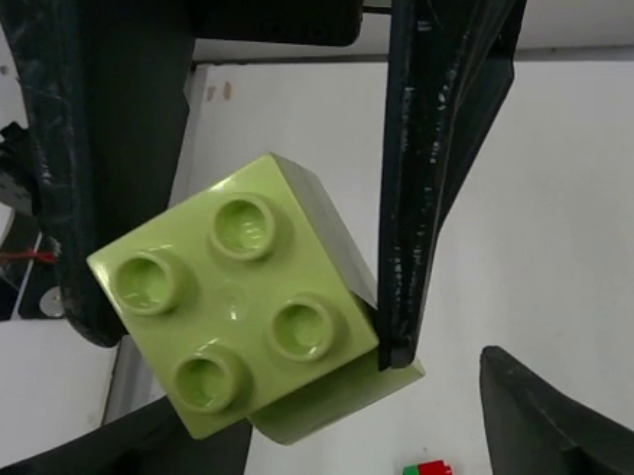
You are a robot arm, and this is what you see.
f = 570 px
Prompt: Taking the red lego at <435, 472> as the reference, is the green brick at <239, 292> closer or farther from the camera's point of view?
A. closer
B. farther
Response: A. closer

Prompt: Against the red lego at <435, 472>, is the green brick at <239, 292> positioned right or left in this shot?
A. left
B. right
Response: A. left

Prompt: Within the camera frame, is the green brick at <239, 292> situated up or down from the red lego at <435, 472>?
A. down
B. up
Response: B. up

